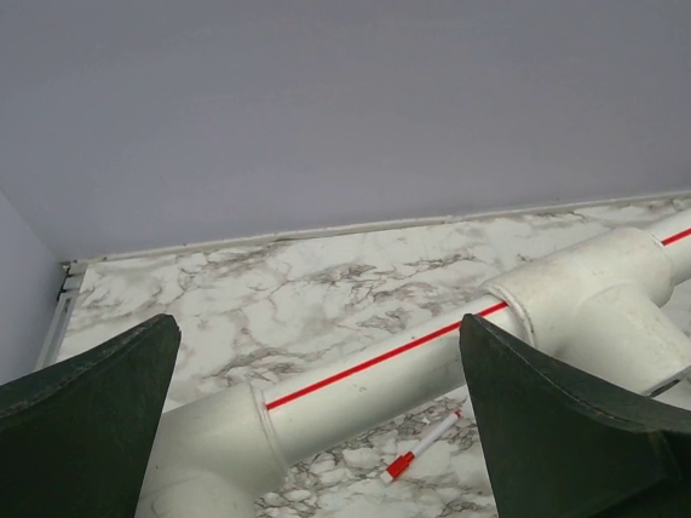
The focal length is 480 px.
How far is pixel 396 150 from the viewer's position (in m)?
0.64

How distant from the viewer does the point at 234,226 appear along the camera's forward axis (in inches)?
28.35

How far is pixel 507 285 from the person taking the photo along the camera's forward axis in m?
0.16

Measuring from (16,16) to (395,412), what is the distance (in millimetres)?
558

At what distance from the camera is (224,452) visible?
125mm

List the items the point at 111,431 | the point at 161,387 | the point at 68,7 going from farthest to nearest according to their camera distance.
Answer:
the point at 68,7 → the point at 161,387 → the point at 111,431

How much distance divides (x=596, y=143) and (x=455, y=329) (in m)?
0.63

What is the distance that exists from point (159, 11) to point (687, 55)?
0.61 m

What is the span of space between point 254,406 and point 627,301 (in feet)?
0.40

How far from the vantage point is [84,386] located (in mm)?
94

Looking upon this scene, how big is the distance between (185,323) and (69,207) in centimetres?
23.8

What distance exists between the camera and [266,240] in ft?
2.39

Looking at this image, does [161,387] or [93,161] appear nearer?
[161,387]

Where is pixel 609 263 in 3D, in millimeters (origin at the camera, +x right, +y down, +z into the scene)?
(91, 1, 164)

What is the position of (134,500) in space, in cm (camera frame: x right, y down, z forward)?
(-5.3, 6.1, 11.7)

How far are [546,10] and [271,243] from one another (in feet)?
1.51

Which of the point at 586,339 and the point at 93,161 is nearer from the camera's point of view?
the point at 586,339

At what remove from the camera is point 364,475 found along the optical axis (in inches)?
19.42

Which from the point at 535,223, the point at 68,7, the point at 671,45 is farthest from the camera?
the point at 535,223

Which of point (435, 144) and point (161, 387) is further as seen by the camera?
point (435, 144)

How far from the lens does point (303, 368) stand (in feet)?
1.91

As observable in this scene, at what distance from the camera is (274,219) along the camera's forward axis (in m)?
0.72

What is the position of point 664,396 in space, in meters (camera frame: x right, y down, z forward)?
(0.360, 0.155, 0.530)
